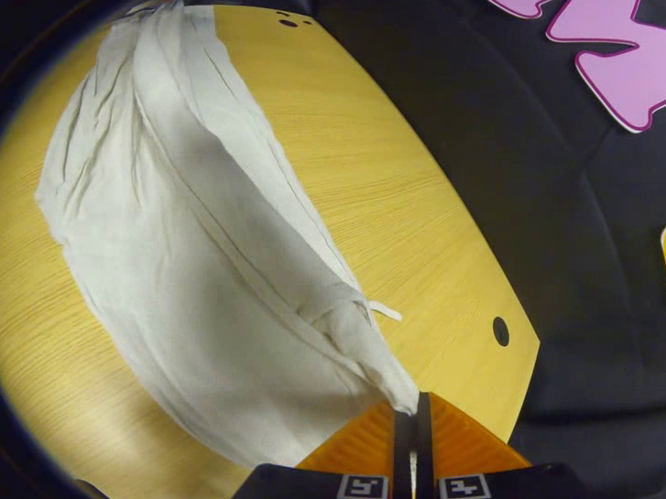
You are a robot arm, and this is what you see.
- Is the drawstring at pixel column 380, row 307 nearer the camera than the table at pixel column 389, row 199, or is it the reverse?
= drawstring
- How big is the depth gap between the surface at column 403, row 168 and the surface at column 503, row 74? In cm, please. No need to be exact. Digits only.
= 15
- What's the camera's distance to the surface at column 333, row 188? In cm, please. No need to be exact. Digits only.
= 33
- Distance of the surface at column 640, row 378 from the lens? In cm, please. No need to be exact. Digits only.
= 27
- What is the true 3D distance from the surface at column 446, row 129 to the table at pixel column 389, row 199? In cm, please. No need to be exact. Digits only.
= 18
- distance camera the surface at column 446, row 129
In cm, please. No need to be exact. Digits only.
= 41
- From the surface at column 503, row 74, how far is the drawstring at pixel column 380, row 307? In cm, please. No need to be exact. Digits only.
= 39
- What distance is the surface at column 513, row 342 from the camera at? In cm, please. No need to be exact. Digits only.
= 40
